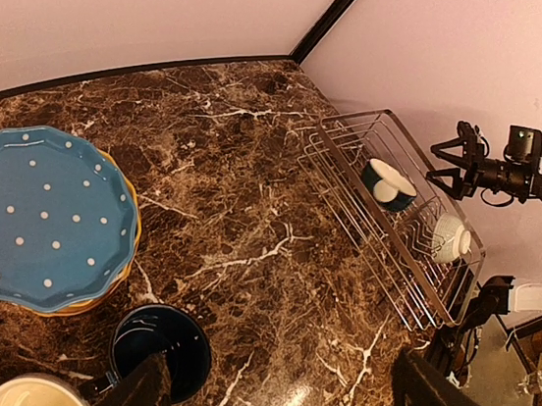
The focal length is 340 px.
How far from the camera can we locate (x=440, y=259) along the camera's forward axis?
0.622 m

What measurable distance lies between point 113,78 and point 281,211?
0.345 meters

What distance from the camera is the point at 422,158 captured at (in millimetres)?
777

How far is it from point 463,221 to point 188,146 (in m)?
0.670

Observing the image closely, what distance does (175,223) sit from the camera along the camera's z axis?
0.416m

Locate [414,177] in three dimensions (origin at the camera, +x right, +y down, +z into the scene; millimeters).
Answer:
(374, -63, 821)

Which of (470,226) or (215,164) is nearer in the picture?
(215,164)

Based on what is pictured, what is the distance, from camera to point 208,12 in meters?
0.533

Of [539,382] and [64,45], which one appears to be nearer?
[64,45]

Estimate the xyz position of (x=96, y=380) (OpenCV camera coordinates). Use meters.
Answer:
(-0.137, 0.141, 0.215)

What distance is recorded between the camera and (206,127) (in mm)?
532

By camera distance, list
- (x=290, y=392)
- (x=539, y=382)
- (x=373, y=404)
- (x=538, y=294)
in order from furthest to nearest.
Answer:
1. (x=539, y=382)
2. (x=538, y=294)
3. (x=373, y=404)
4. (x=290, y=392)

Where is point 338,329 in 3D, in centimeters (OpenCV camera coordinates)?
(9.8, 18.6, 46.7)

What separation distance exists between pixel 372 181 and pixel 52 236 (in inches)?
20.78

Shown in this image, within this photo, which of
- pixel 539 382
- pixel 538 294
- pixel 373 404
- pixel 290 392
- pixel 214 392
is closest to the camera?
pixel 214 392

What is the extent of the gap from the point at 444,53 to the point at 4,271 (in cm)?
86.6

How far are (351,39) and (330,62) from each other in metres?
0.089

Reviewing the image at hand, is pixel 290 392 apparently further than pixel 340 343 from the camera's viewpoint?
No

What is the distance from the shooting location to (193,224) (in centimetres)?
43.0

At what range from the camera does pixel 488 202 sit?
0.707 metres

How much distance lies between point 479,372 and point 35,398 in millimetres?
804

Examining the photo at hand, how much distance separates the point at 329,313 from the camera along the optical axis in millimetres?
474

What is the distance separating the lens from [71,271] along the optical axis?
0.857ft
